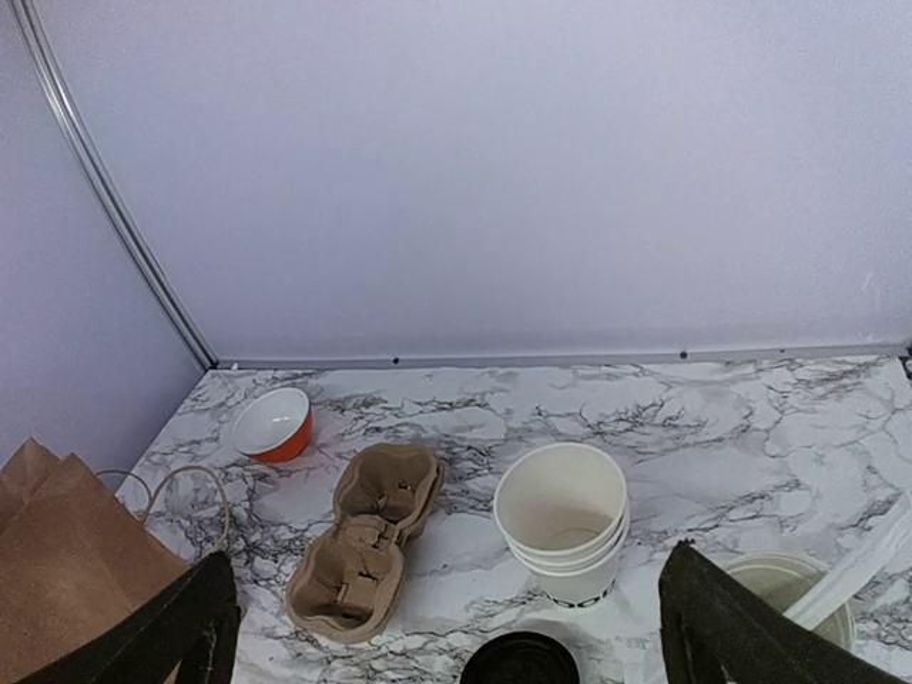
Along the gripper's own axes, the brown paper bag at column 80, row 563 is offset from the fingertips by 11.6 inches to the left, 8.1 inches down and 4.9 inches forward.
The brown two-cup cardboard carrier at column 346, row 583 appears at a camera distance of 16.9 inches.
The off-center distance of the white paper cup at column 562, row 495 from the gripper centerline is 3.6 inches to the right.
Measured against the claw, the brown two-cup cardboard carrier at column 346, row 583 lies left.
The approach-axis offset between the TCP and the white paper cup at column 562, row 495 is 8.1 inches.
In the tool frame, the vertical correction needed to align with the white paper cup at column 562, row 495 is 6.9 inches down.
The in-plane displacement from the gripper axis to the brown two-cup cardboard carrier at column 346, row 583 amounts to 3.7 inches to the left and 12.3 inches down.
